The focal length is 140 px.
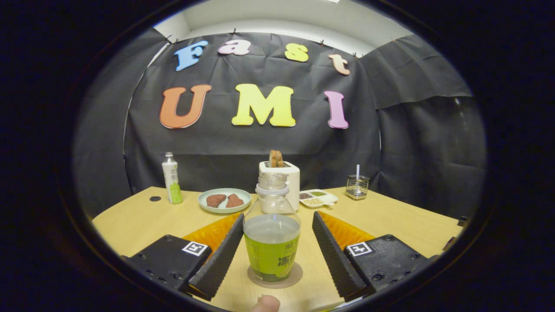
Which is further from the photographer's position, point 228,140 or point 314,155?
point 314,155

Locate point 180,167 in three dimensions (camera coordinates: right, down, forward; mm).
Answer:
(-507, 53, 567)

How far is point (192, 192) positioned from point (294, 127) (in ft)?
2.12

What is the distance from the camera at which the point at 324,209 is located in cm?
44.6

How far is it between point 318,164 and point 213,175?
0.57 metres

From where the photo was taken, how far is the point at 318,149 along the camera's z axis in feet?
2.56

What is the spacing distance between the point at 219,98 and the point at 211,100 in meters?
0.04

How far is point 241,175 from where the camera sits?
0.66m

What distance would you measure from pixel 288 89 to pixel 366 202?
2.595ft

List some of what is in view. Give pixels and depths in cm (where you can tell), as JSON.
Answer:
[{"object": "wooden table", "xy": [403, 221]}, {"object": "clear bottle", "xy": [272, 229]}, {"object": "metal mesh holder", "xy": [357, 186]}, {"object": "round brown coaster", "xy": [296, 274]}, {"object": "white toaster", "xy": [289, 180]}, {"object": "green plate", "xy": [224, 201], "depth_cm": 47.9}]

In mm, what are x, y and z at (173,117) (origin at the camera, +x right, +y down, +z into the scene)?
(-583, -257, 547)

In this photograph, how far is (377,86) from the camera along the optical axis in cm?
84.8

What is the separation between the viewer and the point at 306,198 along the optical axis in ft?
1.73

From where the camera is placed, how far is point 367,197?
0.52 meters

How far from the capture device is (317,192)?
0.60 m

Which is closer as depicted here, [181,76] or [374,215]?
[374,215]

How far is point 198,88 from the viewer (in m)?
0.59

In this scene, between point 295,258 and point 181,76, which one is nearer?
point 295,258
